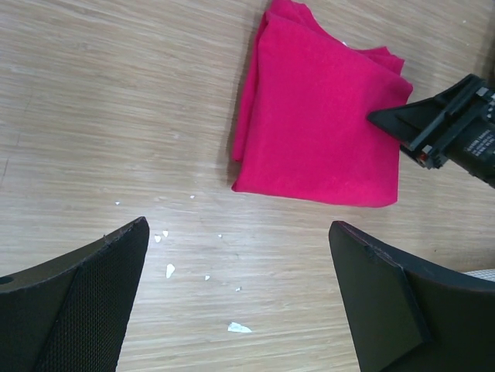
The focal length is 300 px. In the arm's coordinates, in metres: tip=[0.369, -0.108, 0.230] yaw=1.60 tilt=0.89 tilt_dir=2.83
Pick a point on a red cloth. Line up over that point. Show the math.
Red cloth: pixel (306, 143)
Going straight down, the gripper lands at: (171, 194)
Gap right in the picture ≈ 0.162 m
Gap up in the picture ≈ 0.060 m
Picture right, in the arm's axes = (cos(yaw), sin(yaw)) = (cos(1.60), sin(1.60)) = (-0.029, 1.000)
Picture up, in the arm's axes = (-sin(yaw), cos(yaw)) = (-1.000, -0.029)
Move = gap right × picture right + gap up × picture up = 0.162 × (-0.029, 1.000) + 0.060 × (-1.000, -0.029) = (-0.065, 0.160) m
Target = tip + move = (0.369, -0.108) + (-0.065, 0.160) = (0.304, 0.052) m
Distance to move = √((-0.065)² + 0.160²) = 0.173 m
Lined up already (within 0.02 m)? 0.173 ≥ 0.02, so no
